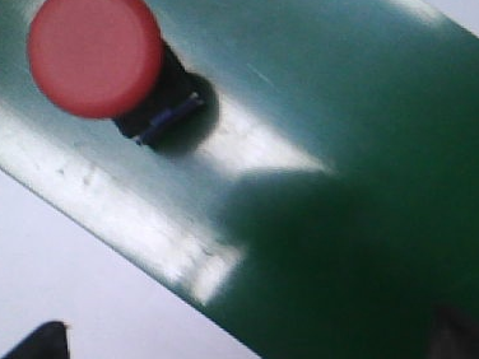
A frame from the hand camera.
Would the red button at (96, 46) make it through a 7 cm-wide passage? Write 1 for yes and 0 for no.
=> 1
